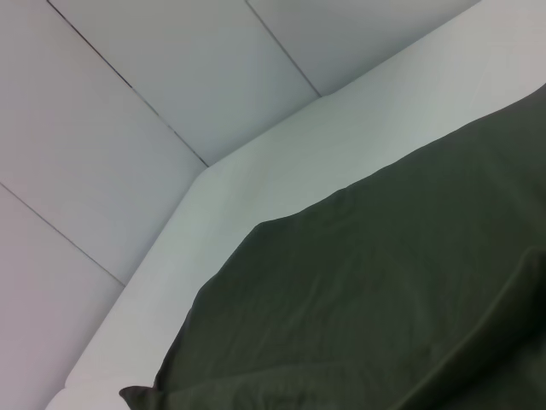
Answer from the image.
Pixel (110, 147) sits 44.1 inches from the camera.
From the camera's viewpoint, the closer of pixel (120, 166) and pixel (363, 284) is pixel (363, 284).
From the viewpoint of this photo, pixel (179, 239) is 39.5 inches away.
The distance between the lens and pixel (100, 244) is 40.9 inches.
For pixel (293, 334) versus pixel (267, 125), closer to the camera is pixel (293, 334).
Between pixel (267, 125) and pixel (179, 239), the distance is 12.7 inches.
